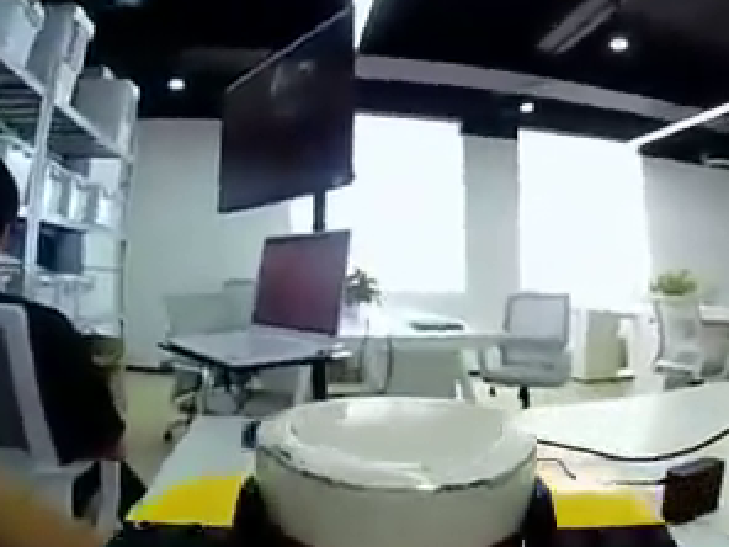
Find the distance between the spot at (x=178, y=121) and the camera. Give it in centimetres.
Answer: The spot at (x=178, y=121) sits about 451.3 centimetres away.
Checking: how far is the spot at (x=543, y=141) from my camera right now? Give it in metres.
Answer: It's roughly 5.317 metres from the lens.
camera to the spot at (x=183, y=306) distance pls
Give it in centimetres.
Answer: Maybe 248.6 centimetres.
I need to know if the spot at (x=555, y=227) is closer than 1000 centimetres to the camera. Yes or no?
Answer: Yes
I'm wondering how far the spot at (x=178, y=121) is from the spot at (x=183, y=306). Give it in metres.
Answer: About 2.700 metres, straight-line.
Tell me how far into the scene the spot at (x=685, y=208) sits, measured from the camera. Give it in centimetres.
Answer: Depth: 524.4 centimetres.
